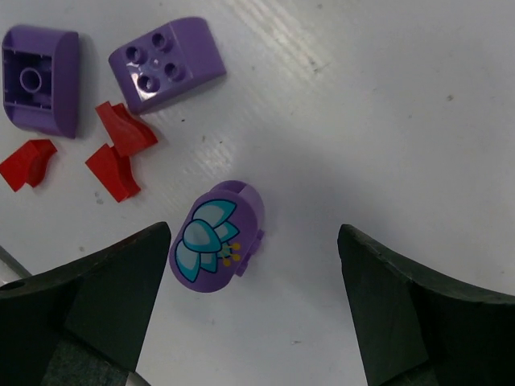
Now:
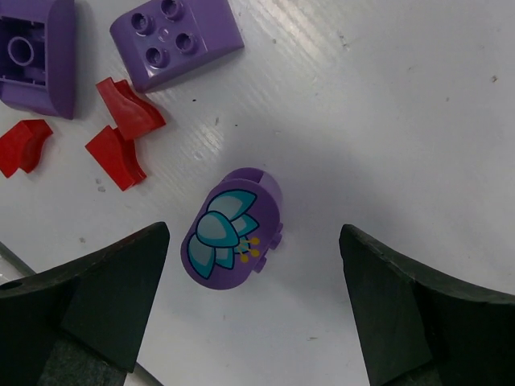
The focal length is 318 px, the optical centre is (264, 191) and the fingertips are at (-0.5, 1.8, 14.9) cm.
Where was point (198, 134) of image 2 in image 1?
[187, 151]
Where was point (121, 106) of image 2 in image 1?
[117, 126]
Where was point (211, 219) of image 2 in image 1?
[196, 227]
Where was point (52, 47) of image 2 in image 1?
[58, 76]
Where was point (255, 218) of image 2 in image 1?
[235, 225]
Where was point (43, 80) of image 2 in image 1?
[49, 105]
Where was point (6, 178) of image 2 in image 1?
[13, 192]
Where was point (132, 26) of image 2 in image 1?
[127, 58]
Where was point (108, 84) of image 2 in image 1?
[106, 108]
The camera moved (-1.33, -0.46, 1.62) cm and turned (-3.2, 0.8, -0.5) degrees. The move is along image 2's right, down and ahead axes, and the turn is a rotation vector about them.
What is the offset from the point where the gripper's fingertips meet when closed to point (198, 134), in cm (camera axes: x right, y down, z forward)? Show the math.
In image 1: (187, 151)
Lens distortion: small
Corrected for the turn = (187, 151) rotated by (3.2, -0.8, 0.5) degrees = (182, 132)
Parallax in x = 182 - 198 = -16 px
Pixels from centre = 182 - 264 = -82 px
Depth = (focal length * move right - pixels from centre * move ahead) / parallax = (318 * (-1.33) - (-82) * 1.62) / (-16) = (-422.94 - (-132.84)) / (-16) = -290.1 / (-16) = 18.1 cm
Right of the camera = (x - centre x) * depth / focal length = (198 - 264) * 18.1 / 318 = -3.8 cm
Down from the camera = (y - centre y) * depth / focal length = (134 - 191) * 18.1 / 318 = -3.2 cm
From the fingertips = (right, down, depth) - fingertips = (-3.8, -3.2, 18.1) - (-0.5, 1.8, 14.9) = (-3.3, -5.0, 3.2) cm
Would closing now pinch that exact spot? no
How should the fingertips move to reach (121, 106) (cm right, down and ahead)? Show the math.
In image 1: (117, 126)
Lens distortion: small
Corrected for the turn = (117, 126) rotated by (3.2, -0.8, 0.5) degrees = (110, 105)
Parallax in x = 110 - 121 = -11 px
Pixels from centre = 110 - 264 = -154 px
Depth = (focal length * move right - pixels from centre * move ahead) / parallax = (318 * (-1.33) - (-154) * 1.62) / (-11) = (-422.94 - (-249.48)) / (-11) = -173.46 / (-11) = 15.8 cm
Right of the camera = (x - centre x) * depth / focal length = (121 - 264) * 15.8 / 318 = -7.1 cm
Down from the camera = (y - centre y) * depth / focal length = (106 - 191) * 15.8 / 318 = -4.2 cm
From the fingertips = (right, down, depth) - fingertips = (-7.1, -4.2, 15.8) - (-0.5, 1.8, 14.9) = (-6.6, -6.0, 0.9) cm
Would closing now pinch that exact spot? no
